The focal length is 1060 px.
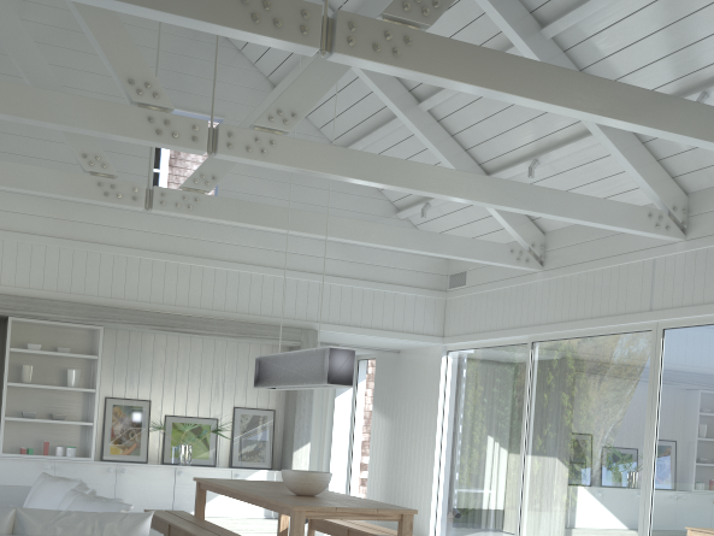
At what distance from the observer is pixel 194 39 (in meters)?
12.4

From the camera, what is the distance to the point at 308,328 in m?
12.4

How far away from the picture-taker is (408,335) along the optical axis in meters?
12.9

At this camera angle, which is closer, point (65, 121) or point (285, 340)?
point (65, 121)

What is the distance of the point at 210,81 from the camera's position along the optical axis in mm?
12377

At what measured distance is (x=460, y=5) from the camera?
912 centimetres

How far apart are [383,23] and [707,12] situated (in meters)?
2.94

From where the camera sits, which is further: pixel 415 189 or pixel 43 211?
pixel 43 211

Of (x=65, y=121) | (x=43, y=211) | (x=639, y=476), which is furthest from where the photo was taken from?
(x=43, y=211)

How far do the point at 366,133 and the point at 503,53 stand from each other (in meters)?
6.38

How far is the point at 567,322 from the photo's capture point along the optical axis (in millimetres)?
10407

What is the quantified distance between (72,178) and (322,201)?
3.81 metres

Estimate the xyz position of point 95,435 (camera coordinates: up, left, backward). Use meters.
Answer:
(-1.79, 2.79, -11.50)

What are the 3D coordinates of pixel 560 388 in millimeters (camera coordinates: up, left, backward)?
(-1183, -2024, -10420)

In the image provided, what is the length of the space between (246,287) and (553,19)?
5.14m

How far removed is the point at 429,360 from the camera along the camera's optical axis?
13364 mm

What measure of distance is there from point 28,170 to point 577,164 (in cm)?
472

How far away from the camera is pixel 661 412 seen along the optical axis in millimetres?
8850

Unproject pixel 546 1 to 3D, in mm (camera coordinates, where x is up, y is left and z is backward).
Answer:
(1996, -1445, -8355)

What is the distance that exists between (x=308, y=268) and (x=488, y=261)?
8.38 feet

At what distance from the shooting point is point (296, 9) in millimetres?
5304

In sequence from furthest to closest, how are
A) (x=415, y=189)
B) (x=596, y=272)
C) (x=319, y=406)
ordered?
(x=319, y=406) > (x=596, y=272) > (x=415, y=189)

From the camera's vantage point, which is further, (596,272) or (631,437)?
(596,272)
